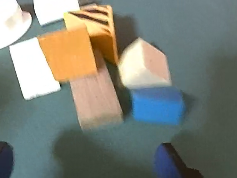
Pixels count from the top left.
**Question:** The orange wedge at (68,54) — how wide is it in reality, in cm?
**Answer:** 3.0 cm

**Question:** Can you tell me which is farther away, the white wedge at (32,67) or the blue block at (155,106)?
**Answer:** The more distant is the white wedge.

